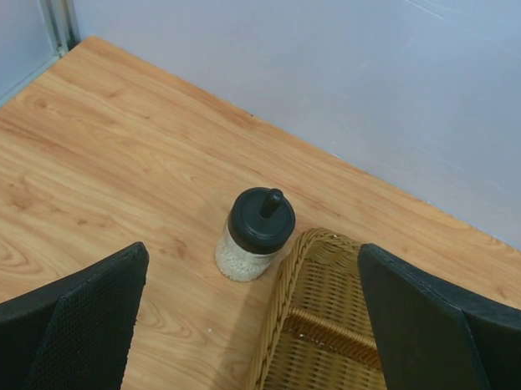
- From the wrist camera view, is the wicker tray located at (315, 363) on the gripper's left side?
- No.
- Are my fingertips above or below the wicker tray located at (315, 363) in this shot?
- Above.
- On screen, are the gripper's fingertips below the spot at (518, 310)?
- No.
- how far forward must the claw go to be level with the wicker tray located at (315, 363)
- 3.6 cm.
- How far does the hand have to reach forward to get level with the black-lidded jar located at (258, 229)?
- 11.3 cm.
